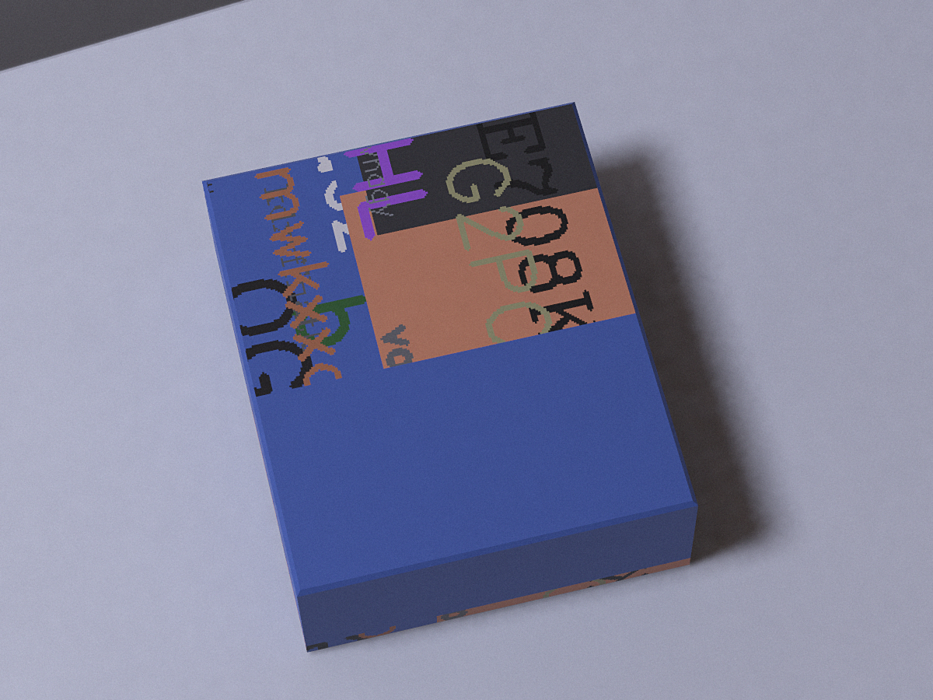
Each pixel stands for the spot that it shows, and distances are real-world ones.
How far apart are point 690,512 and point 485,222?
0.220ft

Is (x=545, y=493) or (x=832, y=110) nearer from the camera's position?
(x=545, y=493)

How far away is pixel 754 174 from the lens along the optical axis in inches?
21.24

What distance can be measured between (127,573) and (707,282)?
0.405ft

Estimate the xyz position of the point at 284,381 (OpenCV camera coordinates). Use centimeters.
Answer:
(-3.2, 0.6, 48.9)

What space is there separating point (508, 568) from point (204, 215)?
103 mm

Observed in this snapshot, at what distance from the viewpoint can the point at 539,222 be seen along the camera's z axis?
0.50 metres

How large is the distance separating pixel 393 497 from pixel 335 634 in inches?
1.16

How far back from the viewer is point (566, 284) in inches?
19.58

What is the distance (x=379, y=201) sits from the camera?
1.659 feet

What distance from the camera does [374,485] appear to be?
0.48 m

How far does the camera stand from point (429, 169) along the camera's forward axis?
0.51 m

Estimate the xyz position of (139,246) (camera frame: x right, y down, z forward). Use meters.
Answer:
(-0.063, -0.020, 0.534)

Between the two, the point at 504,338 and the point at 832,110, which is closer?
the point at 504,338

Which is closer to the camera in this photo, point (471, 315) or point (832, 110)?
point (471, 315)

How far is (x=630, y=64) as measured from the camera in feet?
1.81

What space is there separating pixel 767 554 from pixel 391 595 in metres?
0.07

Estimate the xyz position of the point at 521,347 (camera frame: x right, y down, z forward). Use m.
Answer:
(0.010, 0.000, 0.491)

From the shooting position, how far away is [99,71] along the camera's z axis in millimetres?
553

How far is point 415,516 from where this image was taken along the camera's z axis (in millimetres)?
477
